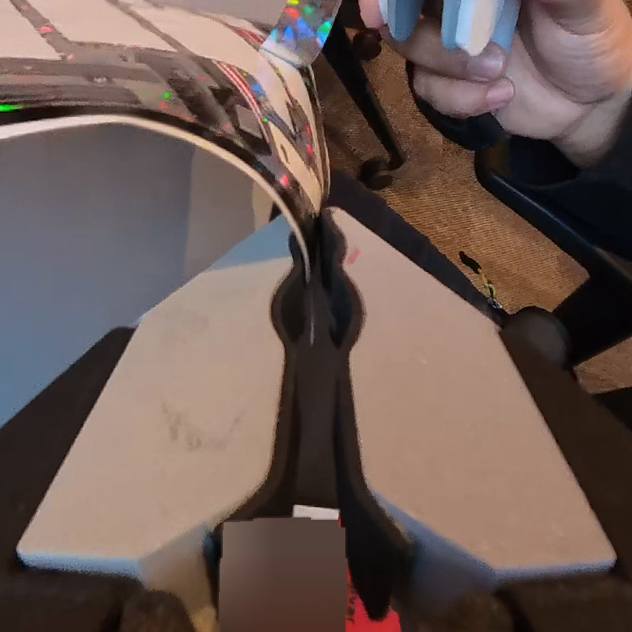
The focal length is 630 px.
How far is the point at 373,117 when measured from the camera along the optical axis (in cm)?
121.8

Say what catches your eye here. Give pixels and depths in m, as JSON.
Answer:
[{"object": "sticker sheet", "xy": [91, 82], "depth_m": 0.092}, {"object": "small holographic sticker", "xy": [309, 9], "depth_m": 0.156}]

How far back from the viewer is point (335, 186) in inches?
11.85

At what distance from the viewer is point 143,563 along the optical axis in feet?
0.218

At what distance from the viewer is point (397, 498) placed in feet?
0.238

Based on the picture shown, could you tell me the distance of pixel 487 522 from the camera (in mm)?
70

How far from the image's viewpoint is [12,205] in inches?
6.84

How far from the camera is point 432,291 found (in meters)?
0.104

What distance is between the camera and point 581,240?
37.5 centimetres
